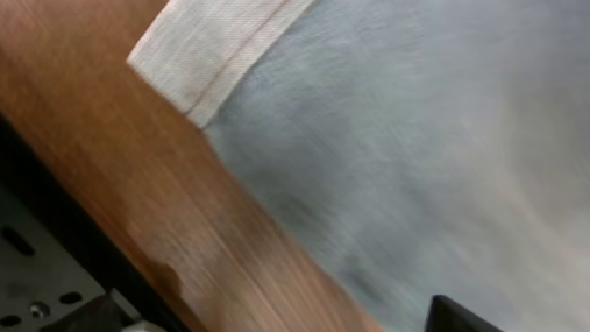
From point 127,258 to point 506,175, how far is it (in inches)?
7.45

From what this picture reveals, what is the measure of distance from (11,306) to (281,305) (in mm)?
130

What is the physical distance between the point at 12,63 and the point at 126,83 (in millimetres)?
42

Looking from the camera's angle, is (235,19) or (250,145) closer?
(235,19)

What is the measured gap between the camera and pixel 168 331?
0.203 metres

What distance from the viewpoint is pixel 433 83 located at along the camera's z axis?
0.516ft

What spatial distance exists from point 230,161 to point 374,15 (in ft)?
0.267

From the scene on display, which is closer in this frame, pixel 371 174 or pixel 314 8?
pixel 314 8

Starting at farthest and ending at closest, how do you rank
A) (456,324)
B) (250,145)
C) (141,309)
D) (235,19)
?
1. (141,309)
2. (250,145)
3. (235,19)
4. (456,324)

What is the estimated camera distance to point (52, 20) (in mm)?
133

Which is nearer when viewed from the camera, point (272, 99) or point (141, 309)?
point (272, 99)

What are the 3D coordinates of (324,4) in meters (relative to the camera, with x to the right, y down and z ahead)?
(0.010, -0.058, 0.140)

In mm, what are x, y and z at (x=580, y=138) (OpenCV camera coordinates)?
(128, -12, 175)

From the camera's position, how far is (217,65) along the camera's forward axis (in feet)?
0.479

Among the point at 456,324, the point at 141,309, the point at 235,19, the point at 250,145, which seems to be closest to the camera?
the point at 456,324

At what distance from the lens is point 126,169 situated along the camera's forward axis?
0.534 feet

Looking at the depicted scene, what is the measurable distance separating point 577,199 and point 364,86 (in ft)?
0.418

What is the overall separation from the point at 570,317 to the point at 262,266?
7.68 inches

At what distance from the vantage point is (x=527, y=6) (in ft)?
0.481

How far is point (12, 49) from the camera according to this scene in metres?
0.136

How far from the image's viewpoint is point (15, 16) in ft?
0.431

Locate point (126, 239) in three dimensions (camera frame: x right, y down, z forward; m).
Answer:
(-0.083, 0.036, 0.180)

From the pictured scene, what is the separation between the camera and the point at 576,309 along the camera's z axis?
23.2 centimetres
